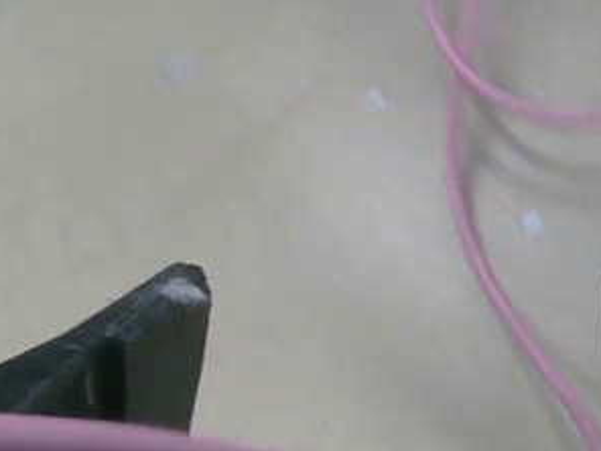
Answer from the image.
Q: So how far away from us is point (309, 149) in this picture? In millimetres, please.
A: It's 305 millimetres away.
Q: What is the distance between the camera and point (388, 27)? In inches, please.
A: Approximately 12.2 inches.
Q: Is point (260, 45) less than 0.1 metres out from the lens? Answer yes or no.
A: no
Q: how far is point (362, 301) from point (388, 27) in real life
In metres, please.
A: About 0.100 metres, straight-line.
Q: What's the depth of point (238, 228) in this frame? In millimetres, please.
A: Depth: 304 millimetres.
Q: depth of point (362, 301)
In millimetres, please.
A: 277 millimetres.
